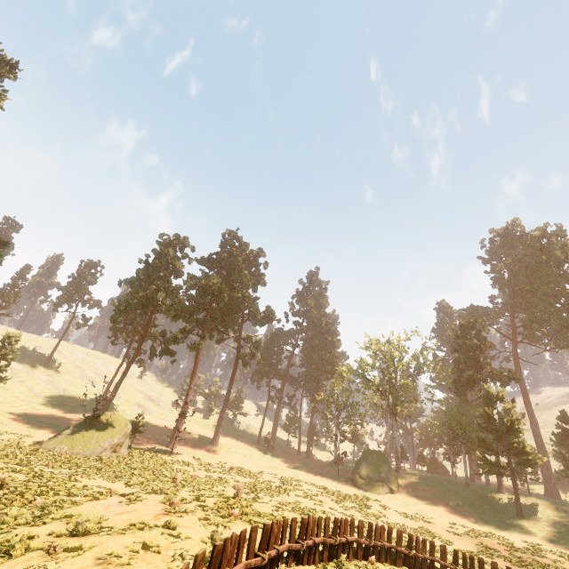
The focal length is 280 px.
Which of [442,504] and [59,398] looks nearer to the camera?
[442,504]

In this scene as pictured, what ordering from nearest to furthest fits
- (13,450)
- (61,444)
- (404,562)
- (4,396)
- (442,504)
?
(404,562) → (13,450) → (61,444) → (442,504) → (4,396)

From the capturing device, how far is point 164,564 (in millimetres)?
6406

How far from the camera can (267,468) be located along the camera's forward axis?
121ft

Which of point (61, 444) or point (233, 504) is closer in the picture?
point (233, 504)

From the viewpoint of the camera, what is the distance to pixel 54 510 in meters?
10.1

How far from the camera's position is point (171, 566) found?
6.23 m

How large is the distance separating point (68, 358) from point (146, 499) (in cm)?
7235

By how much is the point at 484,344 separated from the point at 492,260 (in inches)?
1217

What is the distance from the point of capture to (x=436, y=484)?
3919cm

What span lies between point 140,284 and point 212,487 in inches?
1125

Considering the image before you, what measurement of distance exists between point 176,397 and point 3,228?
57.0 m

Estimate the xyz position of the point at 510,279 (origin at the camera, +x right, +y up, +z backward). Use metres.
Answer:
(46.80, 1.01, -58.84)

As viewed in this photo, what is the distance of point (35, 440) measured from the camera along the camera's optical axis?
2659 centimetres

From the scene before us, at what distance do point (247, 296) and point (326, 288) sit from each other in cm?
2907

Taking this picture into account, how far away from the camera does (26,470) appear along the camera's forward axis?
16.0 m

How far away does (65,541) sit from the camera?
699 centimetres

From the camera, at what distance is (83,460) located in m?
22.1

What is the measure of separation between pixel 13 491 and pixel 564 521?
49.2 m

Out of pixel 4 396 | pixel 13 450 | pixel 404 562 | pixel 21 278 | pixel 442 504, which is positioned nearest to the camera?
pixel 404 562

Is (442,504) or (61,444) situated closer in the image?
(61,444)

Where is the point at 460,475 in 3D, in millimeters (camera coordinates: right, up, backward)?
(42817, -46503, -69375)

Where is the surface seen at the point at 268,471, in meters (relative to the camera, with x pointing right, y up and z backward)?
(-1.99, -22.63, -34.41)
